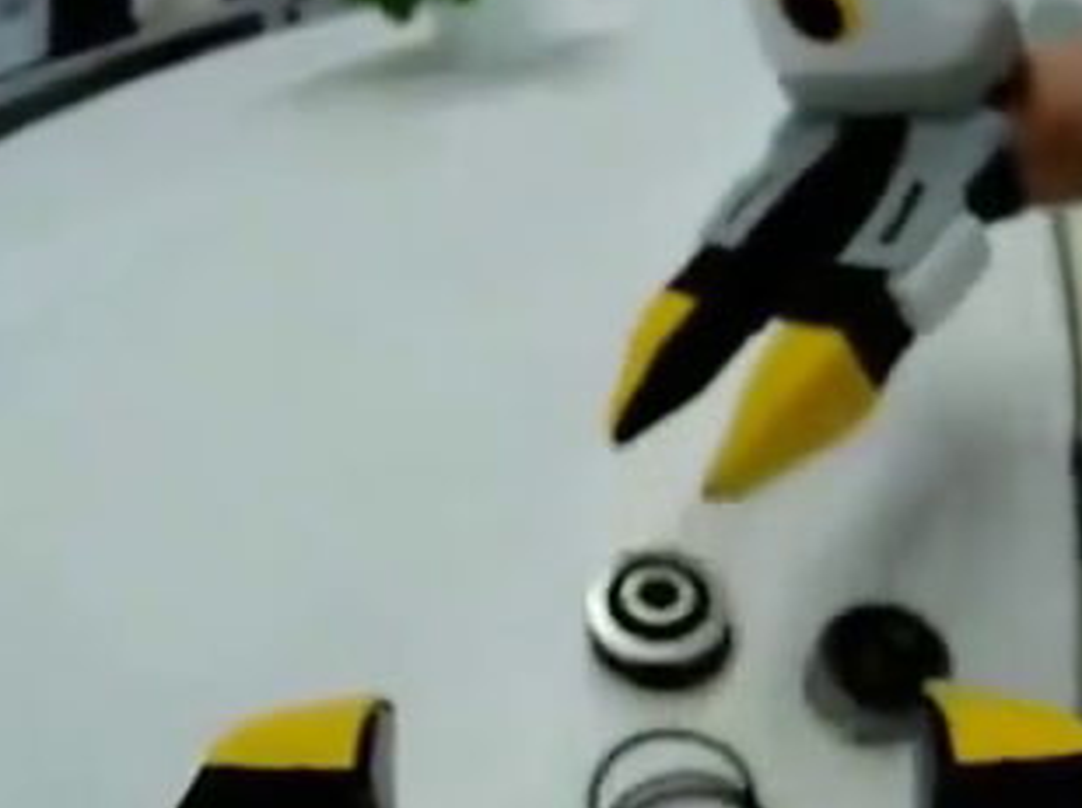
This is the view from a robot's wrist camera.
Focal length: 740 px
Is the width of the small round metal wheel at (660, 631) above 0.8 in?
(A) No (B) Yes
Answer: (B) Yes
How much distance separates the camera from the small round metal wheel at (660, 631)?
(A) 7.8 in (B) 13.5 in
Answer: (A) 7.8 in
